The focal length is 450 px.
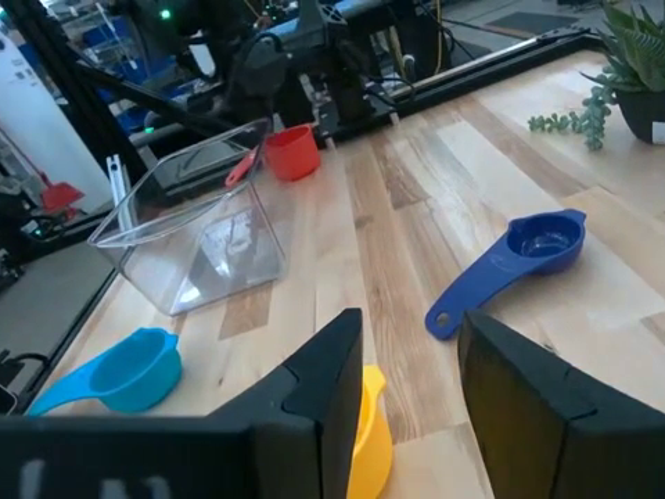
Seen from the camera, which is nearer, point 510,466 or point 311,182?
point 510,466

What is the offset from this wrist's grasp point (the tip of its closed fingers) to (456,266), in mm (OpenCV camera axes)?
(79, -6, 241)

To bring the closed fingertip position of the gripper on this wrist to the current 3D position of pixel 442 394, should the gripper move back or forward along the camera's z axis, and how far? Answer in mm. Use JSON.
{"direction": "forward", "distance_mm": 149}

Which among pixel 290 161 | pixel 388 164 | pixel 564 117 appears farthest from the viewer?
pixel 290 161

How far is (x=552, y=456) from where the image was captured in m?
0.060

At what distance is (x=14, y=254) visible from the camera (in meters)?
0.770

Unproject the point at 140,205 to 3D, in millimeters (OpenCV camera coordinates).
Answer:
(-256, -59, 625)

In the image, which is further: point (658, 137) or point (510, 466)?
point (658, 137)

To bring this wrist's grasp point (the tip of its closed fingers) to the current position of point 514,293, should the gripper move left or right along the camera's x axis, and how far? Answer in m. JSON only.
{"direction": "right", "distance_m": 0.106}

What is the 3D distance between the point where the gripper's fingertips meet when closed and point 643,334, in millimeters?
202

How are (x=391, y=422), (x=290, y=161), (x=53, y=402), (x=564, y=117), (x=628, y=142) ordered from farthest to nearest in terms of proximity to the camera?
(x=290, y=161), (x=564, y=117), (x=628, y=142), (x=53, y=402), (x=391, y=422)

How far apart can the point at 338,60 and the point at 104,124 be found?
360 mm

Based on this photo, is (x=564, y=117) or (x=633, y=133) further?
(x=564, y=117)

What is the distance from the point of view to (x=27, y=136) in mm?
3549

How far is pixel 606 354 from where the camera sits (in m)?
0.235

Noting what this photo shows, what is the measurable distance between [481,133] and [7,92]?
3934mm

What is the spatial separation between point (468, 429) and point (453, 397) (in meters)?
0.023

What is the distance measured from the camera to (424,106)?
27.49 inches

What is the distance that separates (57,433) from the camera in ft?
0.117

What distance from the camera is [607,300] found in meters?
0.264

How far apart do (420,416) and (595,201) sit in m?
0.232

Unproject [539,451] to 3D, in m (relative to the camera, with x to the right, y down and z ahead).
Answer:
(0.031, 0.030, 0.063)

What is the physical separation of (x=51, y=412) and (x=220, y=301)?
6.38 inches

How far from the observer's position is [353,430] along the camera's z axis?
93mm

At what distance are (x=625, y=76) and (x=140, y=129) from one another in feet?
3.220

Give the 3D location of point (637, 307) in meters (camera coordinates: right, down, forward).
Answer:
(0.182, 0.034, 0.252)

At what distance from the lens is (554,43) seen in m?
0.681
